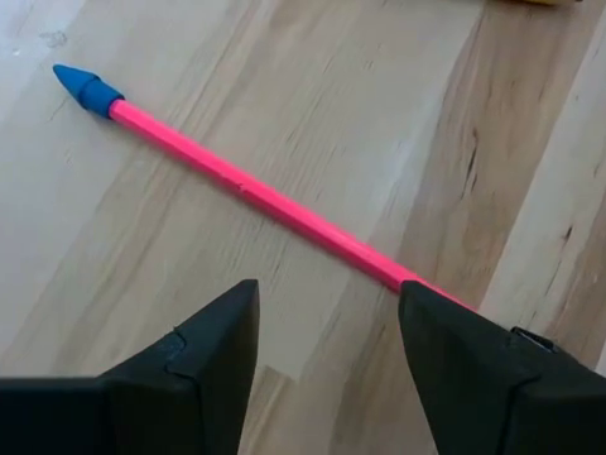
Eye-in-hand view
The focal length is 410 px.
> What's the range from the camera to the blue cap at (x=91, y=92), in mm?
About 137 mm
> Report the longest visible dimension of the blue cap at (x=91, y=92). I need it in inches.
About 0.9 in
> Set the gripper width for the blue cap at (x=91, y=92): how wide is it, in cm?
About 1.0 cm
